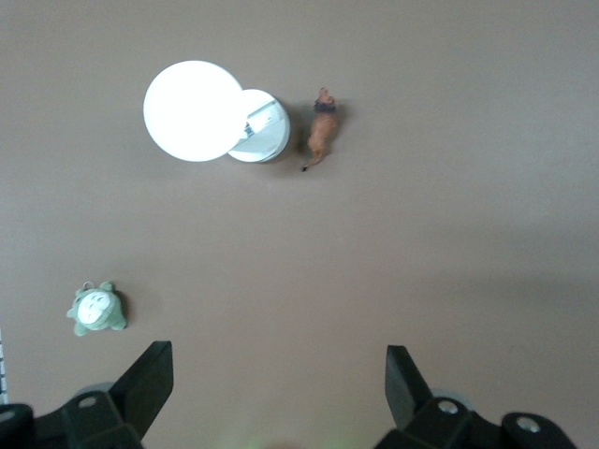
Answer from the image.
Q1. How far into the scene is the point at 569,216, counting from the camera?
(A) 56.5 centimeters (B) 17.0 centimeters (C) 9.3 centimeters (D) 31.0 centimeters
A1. (A) 56.5 centimeters

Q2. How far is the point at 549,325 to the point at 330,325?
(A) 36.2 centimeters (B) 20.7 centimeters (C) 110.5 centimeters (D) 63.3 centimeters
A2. (A) 36.2 centimeters

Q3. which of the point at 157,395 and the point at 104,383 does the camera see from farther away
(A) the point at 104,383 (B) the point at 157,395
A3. (A) the point at 104,383

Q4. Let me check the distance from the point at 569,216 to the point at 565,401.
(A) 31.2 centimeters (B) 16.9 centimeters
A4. (A) 31.2 centimeters

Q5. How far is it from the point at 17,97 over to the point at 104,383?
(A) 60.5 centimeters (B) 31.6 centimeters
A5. (A) 60.5 centimeters

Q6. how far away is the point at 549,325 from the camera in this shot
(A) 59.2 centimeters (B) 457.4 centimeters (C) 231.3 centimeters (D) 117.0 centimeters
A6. (A) 59.2 centimeters

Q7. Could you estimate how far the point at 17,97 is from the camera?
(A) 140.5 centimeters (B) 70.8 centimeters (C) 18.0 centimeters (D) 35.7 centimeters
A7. (B) 70.8 centimeters

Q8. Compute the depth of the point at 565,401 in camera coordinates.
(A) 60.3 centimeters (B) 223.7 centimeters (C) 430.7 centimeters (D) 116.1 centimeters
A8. (A) 60.3 centimeters

